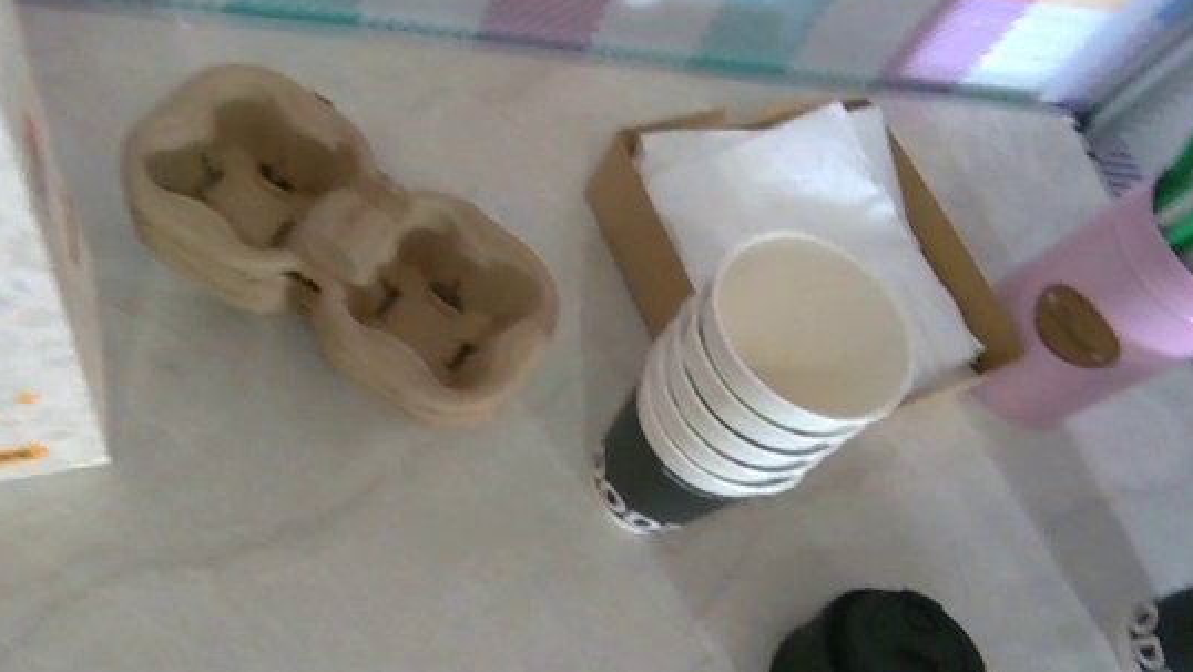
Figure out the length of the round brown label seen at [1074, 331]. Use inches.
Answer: That's around 2.2 inches.
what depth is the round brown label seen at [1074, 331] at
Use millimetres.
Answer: Around 524 millimetres.
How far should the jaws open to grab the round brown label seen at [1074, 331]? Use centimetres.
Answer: My estimate is 3.5 centimetres.
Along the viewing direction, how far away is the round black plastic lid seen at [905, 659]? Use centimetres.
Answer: Maybe 41.8 centimetres.
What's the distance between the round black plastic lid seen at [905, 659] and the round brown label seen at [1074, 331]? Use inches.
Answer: I get 9.9 inches.
